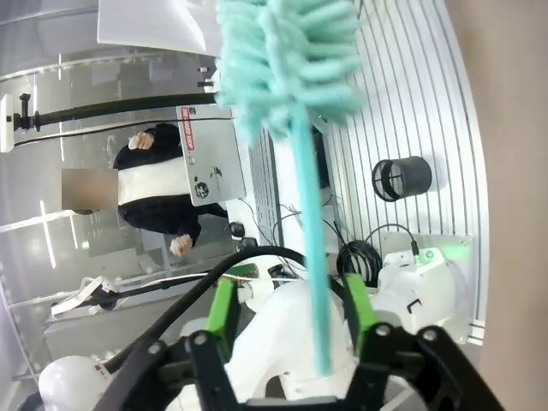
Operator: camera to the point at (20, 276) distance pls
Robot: 1799 mm
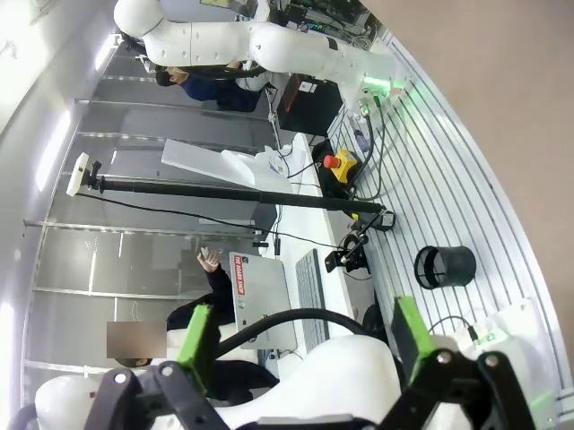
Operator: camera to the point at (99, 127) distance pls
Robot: 3124 mm
